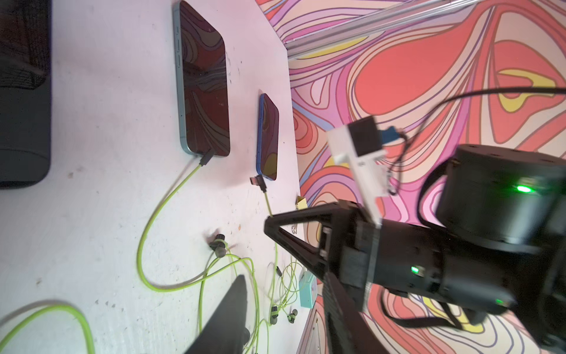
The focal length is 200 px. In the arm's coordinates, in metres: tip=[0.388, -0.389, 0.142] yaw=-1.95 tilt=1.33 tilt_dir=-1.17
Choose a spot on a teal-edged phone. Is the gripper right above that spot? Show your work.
Teal-edged phone: pixel (203, 80)
Where the gripper would land: (113, 272)
Gap right in the picture ~ 0.044 m
Gap up in the picture ~ 0.178 m
Picture right, in the arm's axes = (cos(yaw), sin(yaw)) = (cos(-1.95), sin(-1.95)) = (-0.370, -0.929)
Picture up, in the arm's axes = (-sin(yaw), cos(yaw)) = (0.929, -0.370)
Move = gap right * picture right + gap up * picture up = 0.044 * (-0.370, -0.929) + 0.178 * (0.929, -0.370) = (0.149, -0.107) m
Goal = tip + move = (0.388, -0.389) + (0.149, -0.107) = (0.537, -0.496) m
Distance to move = sqrt(0.149**2 + (-0.107)**2) = 0.183 m
Lined up (within 0.02 m)? 0.183 >= 0.02, so no
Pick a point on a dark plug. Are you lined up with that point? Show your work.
Dark plug: pixel (207, 157)
Where the gripper would land: (113, 272)
Gap right in the picture ~ 0.059 m
Gap up in the picture ~ 0.098 m
Picture right, in the arm's axes = (cos(yaw), sin(yaw)) = (cos(-1.95), sin(-1.95)) = (-0.370, -0.929)
Picture up, in the arm's axes = (-sin(yaw), cos(yaw)) = (0.929, -0.370)
Move = gap right * picture right + gap up * picture up = 0.059 * (-0.370, -0.929) + 0.098 * (0.929, -0.370) = (0.069, -0.091) m
Goal = tip + move = (0.388, -0.389) + (0.069, -0.091) = (0.457, -0.480) m
Distance to move = sqrt(0.069**2 + (-0.091)**2) = 0.114 m
Lined up (within 0.02 m)? 0.114 >= 0.02, so no
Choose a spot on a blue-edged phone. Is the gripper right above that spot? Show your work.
Blue-edged phone: pixel (269, 137)
Where the gripper would land: (113, 272)
Gap right in the picture ~ 0.218 m
Gap up in the picture ~ 0.191 m
Picture right, in the arm's axes = (cos(yaw), sin(yaw)) = (cos(-1.95), sin(-1.95)) = (-0.370, -0.929)
Picture up, in the arm's axes = (-sin(yaw), cos(yaw)) = (0.929, -0.370)
Move = gap right * picture right + gap up * picture up = 0.218 * (-0.370, -0.929) + 0.191 * (0.929, -0.370) = (0.097, -0.273) m
Goal = tip + move = (0.388, -0.389) + (0.097, -0.273) = (0.485, -0.662) m
Distance to move = sqrt(0.097**2 + (-0.273)**2) = 0.290 m
Lined up (within 0.02 m)? 0.290 >= 0.02, so no
